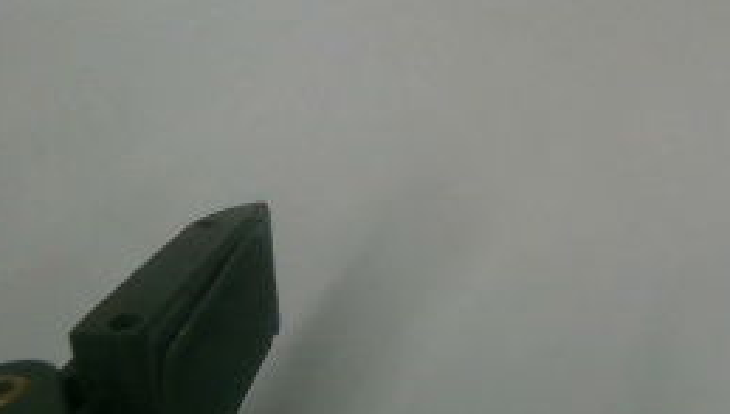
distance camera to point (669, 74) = 204 millimeters.
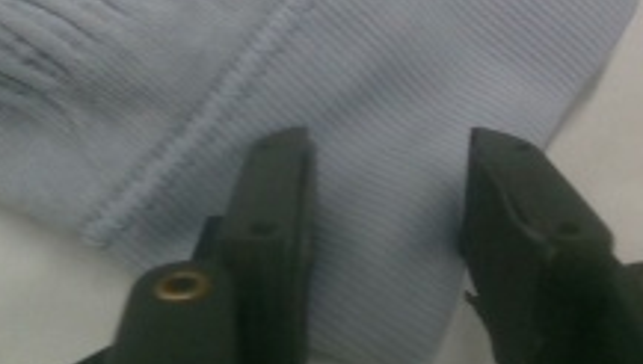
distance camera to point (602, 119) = 139 millimeters.
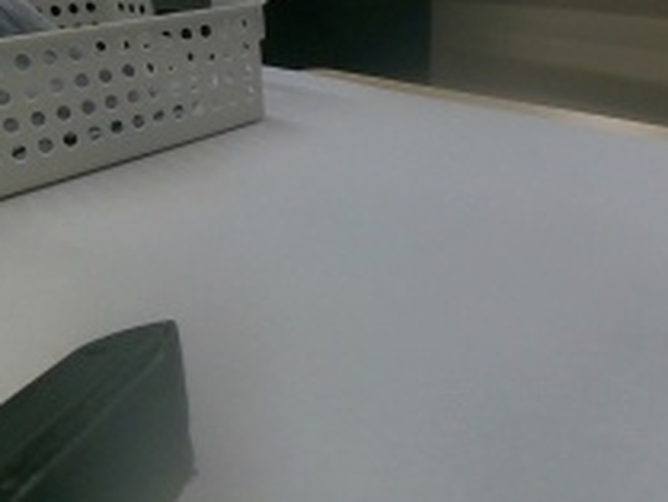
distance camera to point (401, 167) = 434 millimeters.
